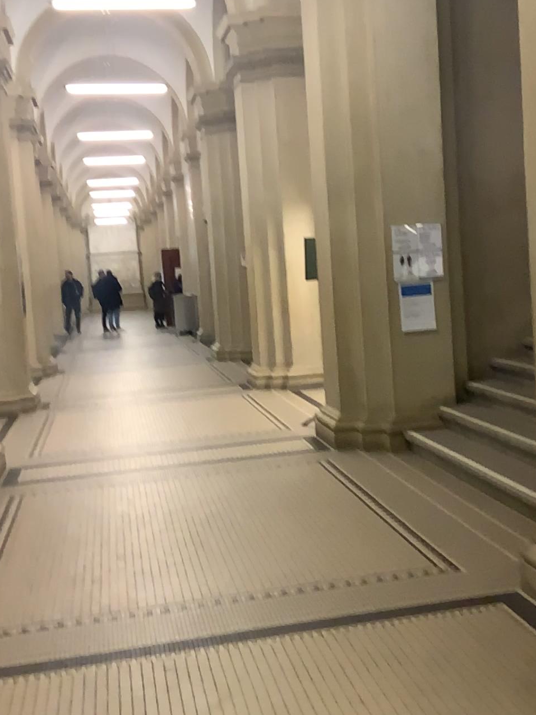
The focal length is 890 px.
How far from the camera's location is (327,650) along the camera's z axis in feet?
11.7

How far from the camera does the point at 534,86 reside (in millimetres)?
3587

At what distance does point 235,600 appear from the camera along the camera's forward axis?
13.7ft

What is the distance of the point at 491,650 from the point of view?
3.49 m

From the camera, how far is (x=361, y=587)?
422cm

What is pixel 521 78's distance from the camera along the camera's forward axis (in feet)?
12.0

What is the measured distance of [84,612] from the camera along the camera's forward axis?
13.6ft

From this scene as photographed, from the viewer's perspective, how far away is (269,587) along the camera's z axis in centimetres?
430
